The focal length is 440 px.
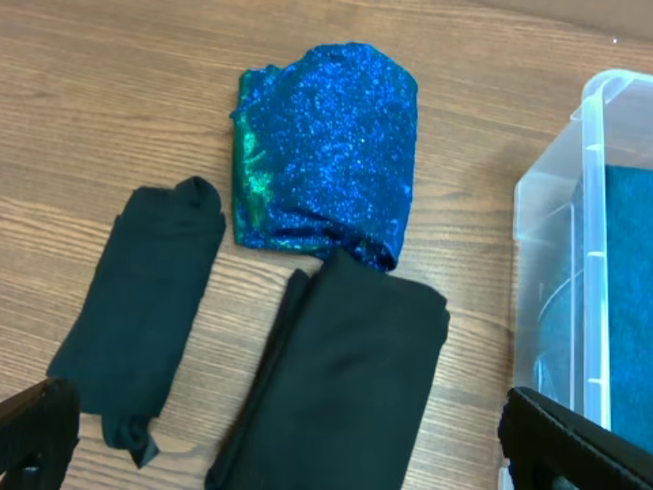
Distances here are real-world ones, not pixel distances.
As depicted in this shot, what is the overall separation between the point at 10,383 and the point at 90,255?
0.406 feet

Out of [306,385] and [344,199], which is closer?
[306,385]

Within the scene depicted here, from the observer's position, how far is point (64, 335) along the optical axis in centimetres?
36.1

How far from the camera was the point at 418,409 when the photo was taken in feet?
1.12

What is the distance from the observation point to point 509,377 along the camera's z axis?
399mm

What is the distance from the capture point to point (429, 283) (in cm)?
41.9

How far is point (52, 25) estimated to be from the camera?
0.46 metres

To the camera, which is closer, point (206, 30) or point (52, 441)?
point (52, 441)

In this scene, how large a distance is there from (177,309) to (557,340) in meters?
0.29

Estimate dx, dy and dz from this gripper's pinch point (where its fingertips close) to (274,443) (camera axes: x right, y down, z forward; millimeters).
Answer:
(-29, 108, 218)

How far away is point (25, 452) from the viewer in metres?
0.07

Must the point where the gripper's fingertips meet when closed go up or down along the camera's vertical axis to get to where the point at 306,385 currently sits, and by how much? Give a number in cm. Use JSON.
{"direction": "down", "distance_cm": 7.1}

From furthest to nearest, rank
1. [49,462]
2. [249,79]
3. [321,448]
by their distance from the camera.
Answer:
[249,79] > [321,448] > [49,462]

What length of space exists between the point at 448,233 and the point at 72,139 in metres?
0.38

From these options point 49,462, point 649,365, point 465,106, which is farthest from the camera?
point 465,106

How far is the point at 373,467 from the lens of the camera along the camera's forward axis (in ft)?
1.04

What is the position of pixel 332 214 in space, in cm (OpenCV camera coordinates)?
(0.4, -2.4, 35.3)

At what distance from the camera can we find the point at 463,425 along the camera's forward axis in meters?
0.38

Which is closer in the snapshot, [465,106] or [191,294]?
[191,294]

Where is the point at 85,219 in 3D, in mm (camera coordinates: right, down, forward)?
(-227, -24, 395)

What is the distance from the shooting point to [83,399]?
32.1 centimetres

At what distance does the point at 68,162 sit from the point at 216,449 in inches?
11.93

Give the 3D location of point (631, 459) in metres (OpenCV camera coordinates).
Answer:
(0.043, 0.030, 0.066)

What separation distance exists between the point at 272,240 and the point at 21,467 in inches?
12.02

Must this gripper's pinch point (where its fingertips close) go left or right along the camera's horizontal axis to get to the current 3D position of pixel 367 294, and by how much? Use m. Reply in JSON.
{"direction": "right", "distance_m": 0.041}

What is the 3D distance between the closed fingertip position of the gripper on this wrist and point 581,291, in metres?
0.26

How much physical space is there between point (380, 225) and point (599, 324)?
0.16 meters
